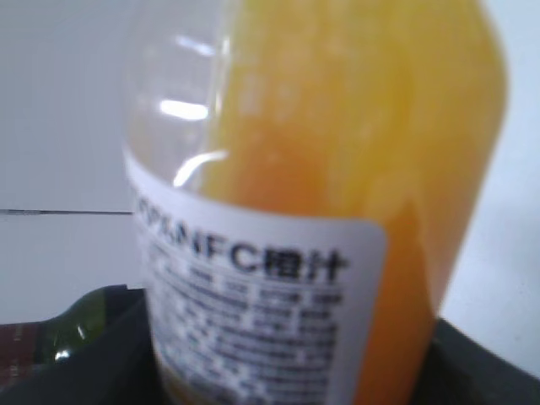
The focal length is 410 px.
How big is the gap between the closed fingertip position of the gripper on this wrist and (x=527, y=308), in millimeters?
93

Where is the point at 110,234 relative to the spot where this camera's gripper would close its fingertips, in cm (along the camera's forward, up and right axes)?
(29.8, -1.1, -16.5)

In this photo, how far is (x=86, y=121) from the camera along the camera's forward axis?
0.383 meters

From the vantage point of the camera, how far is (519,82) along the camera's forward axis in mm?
158

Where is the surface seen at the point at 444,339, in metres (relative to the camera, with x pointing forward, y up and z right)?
(0.082, -0.029, 0.034)

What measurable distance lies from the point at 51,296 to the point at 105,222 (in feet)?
0.269

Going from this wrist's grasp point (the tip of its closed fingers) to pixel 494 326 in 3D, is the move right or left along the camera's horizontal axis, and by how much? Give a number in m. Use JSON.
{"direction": "right", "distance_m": 0.082}

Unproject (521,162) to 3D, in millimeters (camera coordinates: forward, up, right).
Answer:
(155, 11, 92)

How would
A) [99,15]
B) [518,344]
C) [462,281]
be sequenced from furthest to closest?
[99,15], [462,281], [518,344]

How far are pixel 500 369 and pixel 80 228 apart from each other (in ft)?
1.332

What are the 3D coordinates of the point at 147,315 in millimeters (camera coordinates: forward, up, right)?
(89, -27, -27)

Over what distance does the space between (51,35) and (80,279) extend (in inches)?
8.66

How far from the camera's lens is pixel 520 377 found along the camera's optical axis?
69mm

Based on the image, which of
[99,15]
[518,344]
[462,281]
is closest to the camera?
[518,344]

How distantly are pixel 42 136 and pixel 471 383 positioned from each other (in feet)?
1.295

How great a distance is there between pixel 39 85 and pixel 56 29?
49 millimetres

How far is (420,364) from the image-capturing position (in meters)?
0.079

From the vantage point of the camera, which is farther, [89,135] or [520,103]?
[89,135]

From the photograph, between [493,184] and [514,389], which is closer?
[514,389]

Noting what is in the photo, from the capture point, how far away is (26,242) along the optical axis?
387 mm

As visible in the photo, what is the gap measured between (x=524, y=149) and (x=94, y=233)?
37.7cm

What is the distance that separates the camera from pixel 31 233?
391 mm

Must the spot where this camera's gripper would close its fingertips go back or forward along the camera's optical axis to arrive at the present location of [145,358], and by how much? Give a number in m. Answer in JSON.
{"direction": "back", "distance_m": 0.041}

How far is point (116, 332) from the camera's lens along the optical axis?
0.276 feet

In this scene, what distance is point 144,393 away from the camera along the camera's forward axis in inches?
3.12

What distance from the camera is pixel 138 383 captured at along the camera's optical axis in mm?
76

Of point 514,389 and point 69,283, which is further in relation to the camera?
point 69,283
